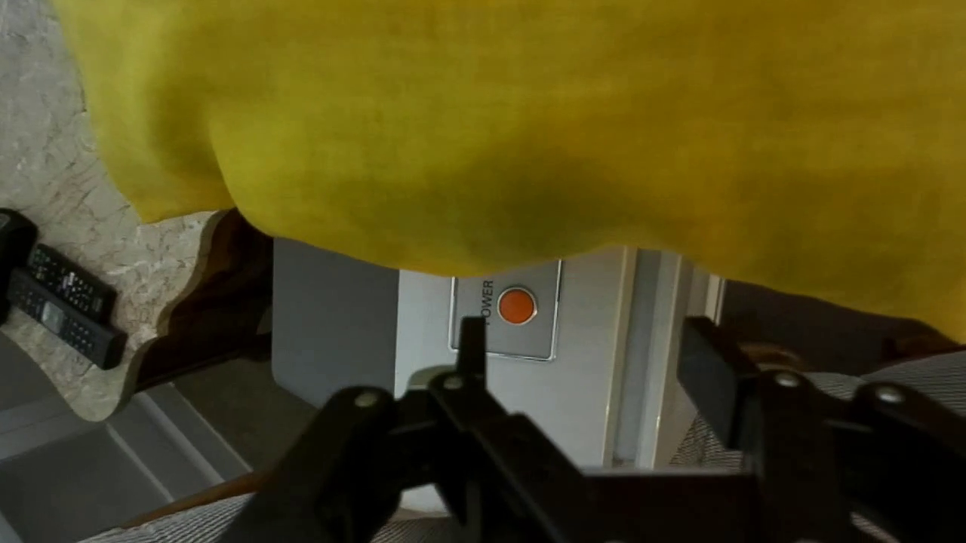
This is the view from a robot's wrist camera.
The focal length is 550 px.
**Depth estimate for the orange button, please.**
244 millimeters

**What's the minimum gripper opening that fits around the orange button?**
17 millimeters

